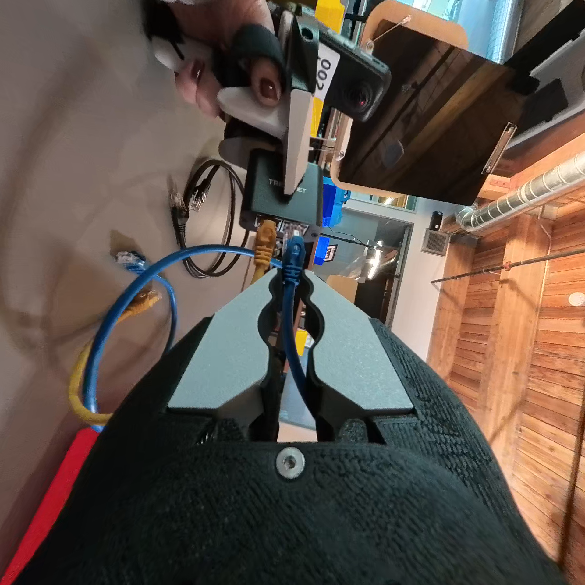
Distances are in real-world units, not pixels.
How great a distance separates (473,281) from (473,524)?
474.9 cm

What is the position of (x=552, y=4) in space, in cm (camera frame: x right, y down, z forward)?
(381.1, -422.1, 359.2)

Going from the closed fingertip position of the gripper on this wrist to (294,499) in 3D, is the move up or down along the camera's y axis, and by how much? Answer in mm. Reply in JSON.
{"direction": "down", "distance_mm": 51}

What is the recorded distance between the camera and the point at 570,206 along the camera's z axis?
2.65 meters

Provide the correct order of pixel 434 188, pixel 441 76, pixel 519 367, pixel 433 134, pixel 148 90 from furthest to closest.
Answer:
1. pixel 519 367
2. pixel 434 188
3. pixel 433 134
4. pixel 441 76
5. pixel 148 90

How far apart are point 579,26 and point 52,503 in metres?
1.22

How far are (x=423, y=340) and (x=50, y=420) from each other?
4.54m

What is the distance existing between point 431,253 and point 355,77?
451.9 cm

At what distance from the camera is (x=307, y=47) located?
15.3cm

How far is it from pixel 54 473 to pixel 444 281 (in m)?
4.66

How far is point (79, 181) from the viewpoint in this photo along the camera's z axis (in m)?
0.15

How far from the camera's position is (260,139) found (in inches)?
7.31

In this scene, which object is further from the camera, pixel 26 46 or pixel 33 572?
pixel 26 46

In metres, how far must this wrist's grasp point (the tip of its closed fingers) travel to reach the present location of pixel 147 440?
0.11

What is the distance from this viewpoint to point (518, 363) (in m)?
2.68

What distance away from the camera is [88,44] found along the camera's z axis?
0.14 metres

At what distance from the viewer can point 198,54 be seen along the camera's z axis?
0.18 m

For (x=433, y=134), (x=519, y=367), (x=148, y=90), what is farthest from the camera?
(x=519, y=367)

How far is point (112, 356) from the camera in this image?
220mm

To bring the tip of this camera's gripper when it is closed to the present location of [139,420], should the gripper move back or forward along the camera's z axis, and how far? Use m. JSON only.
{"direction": "back", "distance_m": 0.092}

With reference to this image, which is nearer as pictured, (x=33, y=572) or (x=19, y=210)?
(x=33, y=572)

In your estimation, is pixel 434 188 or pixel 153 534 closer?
pixel 153 534

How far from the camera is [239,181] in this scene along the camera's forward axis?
386 mm

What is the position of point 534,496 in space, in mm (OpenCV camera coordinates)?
(2307, 1943, 2342)

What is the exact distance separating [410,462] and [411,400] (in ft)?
0.06

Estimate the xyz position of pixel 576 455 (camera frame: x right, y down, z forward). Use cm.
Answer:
(239.0, 137.8, 206.9)

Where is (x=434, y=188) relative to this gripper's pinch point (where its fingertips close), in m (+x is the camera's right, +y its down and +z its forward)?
(0.389, -0.273, 0.522)
